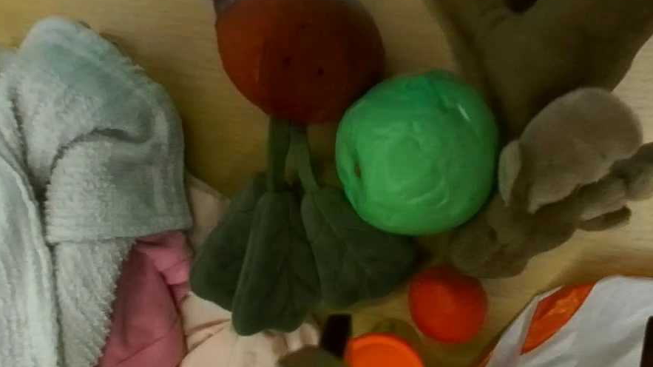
how far is it the brown plush @ x=572, y=147 to the red leafy plush @ x=299, y=55
Report lengths in m. Roughly is fine. Tell me briefly. Answer: That's roughly 0.13 m.
Which of the two, the red ball @ x=447, y=305 or the brown plush @ x=572, y=147, is further from the camera? Tell me briefly. Answer: The red ball, I'd say.
How far away from the viewer does the green ball @ x=418, y=152 sit? Report lengths in m. Roughly is fine. Tell me briefly. Answer: The camera is 0.24 m from the green ball @ x=418, y=152.
From the camera, how far is the red leafy plush @ x=299, y=55? Report lengths in m. Roughly is fine. Tell me briefly. Answer: The depth is 0.25 m.
Judging by the image, how wide do you think the red ball @ x=447, y=305 is? Report lengths in m. Roughly is fine. Tell me briefly. Answer: Around 0.05 m across.
Camera-to-grey towel range? Report lengths in m. Roughly is fine. Tell me briefly. Answer: Looks like 0.27 m.
